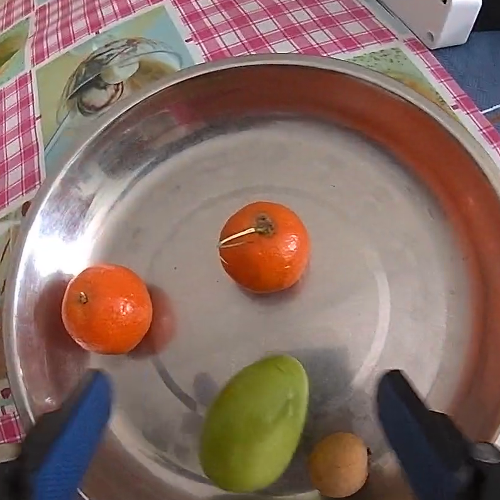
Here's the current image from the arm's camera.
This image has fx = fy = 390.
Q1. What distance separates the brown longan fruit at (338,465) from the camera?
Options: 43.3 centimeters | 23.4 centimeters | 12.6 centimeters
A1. 12.6 centimeters

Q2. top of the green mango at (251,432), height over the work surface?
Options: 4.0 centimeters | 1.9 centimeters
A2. 4.0 centimeters

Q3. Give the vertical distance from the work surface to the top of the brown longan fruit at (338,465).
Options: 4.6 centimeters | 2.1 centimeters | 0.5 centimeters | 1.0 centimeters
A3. 2.1 centimeters

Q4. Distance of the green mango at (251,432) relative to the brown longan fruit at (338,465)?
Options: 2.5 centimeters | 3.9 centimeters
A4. 3.9 centimeters

